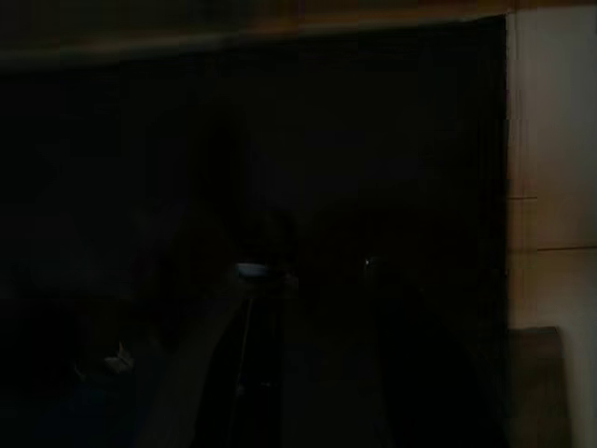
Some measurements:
- I'd like the distance from the camera to pixel <558, 331>. Use centimeters.
- 63.2 cm.
- distance from camera to pixel <152, 257>, in centimeters?
- 65.6 cm.
- In this picture, how far from the camera is pixel <567, 397>, in centimeters?
- 63.5 cm.
- Checking: how far is pixel <289, 203> from pixel <558, 331>, in centimeters?
- 50.1 cm.
- how far away is pixel <564, 391> from the camera in this shot
Use centimeters.
- 63.5 cm.
- Is distance camera to pixel <284, 200> smaller than 100 cm? Answer yes or no.
- Yes.
- Judge whether pixel <562, 321> lies more than 100 cm away from the camera. Answer yes or no.
- No.
